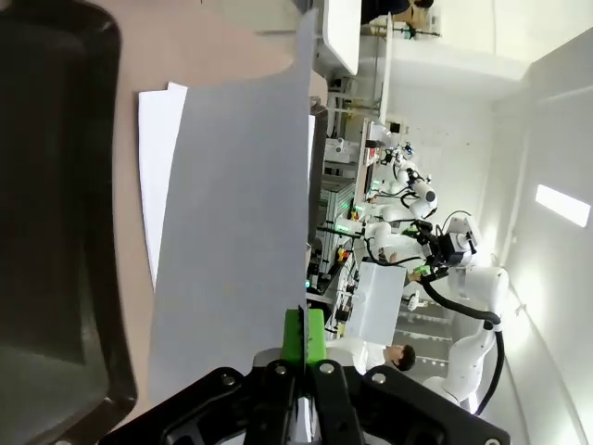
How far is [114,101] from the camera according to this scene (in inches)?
8.80

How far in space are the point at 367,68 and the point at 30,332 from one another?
474.9 cm

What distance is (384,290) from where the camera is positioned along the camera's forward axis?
2.505 m

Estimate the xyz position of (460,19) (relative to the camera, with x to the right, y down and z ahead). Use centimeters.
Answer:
(222.2, -275.8, 350.5)

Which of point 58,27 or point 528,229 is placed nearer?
point 58,27

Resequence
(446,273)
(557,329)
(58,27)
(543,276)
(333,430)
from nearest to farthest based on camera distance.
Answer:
(333,430) → (58,27) → (446,273) → (557,329) → (543,276)

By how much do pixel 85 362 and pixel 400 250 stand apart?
7.846 feet

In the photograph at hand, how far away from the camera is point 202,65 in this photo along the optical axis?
1.197 ft

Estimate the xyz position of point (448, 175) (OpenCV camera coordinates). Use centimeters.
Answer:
(245.7, -79.3, 494.5)

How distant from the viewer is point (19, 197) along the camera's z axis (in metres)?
0.180

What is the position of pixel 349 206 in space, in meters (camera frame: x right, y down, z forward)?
(0.471, -0.164, 2.887)

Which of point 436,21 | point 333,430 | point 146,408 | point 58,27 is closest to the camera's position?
point 333,430

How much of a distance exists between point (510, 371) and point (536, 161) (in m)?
2.333

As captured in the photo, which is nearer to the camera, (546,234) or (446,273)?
(446,273)

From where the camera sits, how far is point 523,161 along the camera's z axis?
3.371 m

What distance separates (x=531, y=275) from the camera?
2.906m

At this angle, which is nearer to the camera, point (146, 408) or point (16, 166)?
point (16, 166)

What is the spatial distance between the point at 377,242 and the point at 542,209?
206.5 centimetres

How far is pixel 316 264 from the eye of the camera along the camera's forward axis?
2.532 metres

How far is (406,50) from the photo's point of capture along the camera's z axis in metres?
3.892

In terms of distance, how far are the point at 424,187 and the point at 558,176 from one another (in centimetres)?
190.0

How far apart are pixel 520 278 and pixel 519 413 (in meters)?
1.518

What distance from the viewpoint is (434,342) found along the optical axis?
17.771 feet
